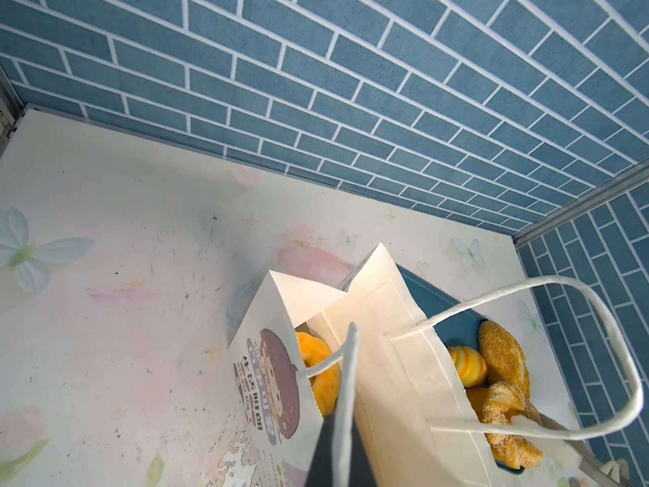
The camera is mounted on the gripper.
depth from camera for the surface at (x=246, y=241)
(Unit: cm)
Around 47.3 centimeters.

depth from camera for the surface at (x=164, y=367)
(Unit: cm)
Around 34.4 centimeters.

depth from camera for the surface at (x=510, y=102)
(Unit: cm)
Around 48.6 centimeters.

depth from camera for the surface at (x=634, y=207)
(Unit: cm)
Around 64.5 centimeters.

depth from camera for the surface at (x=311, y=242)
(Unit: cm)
Around 52.7 centimeters.

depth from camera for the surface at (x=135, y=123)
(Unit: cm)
Around 49.2 centimeters.

